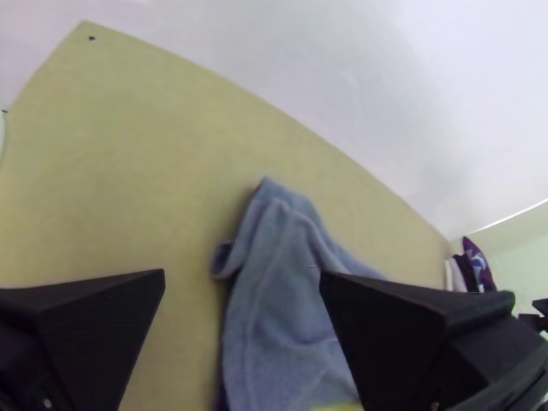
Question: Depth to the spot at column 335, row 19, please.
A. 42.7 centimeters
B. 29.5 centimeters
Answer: B

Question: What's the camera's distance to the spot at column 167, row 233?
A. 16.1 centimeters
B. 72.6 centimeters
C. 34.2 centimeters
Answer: A

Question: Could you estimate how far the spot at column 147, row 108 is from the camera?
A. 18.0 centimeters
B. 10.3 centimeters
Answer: A

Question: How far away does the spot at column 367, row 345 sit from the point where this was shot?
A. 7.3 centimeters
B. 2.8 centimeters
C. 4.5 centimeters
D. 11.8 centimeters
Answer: A

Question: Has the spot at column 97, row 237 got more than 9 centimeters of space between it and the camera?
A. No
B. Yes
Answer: B

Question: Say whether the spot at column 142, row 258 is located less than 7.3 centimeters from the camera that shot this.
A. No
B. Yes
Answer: A

